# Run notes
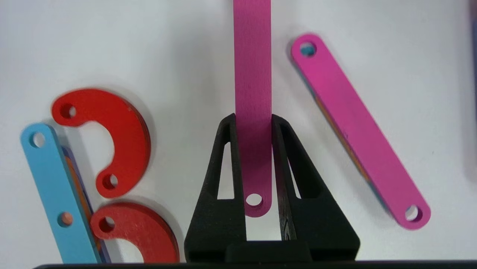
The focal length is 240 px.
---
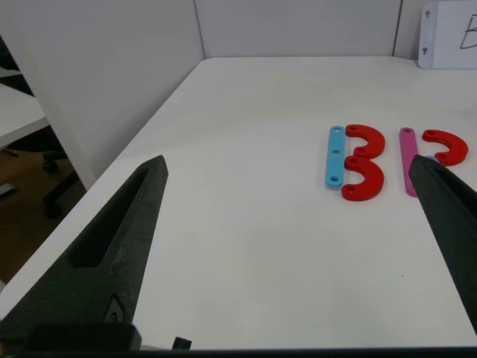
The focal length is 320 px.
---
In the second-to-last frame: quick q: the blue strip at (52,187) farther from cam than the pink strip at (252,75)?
yes
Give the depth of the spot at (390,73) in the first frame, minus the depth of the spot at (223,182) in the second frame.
-234 mm
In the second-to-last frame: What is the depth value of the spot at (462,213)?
145 mm
